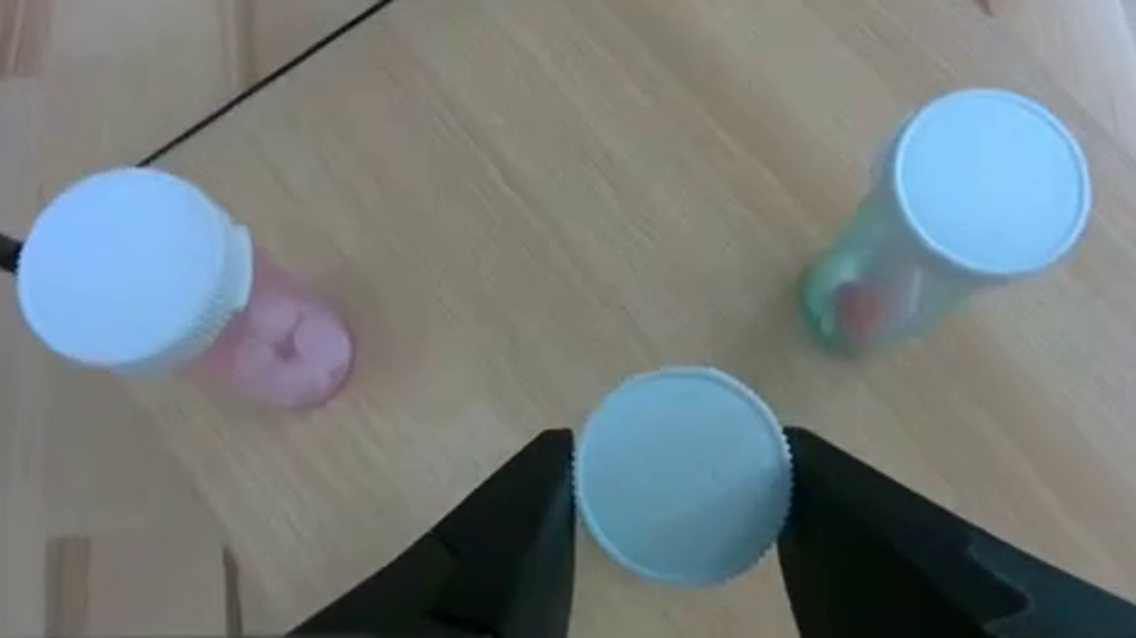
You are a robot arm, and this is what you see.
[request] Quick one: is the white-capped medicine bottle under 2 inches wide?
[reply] Yes
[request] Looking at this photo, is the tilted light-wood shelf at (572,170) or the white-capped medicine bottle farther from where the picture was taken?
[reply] The tilted light-wood shelf
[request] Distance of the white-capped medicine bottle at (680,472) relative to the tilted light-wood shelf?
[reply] Approx. 3.6 inches
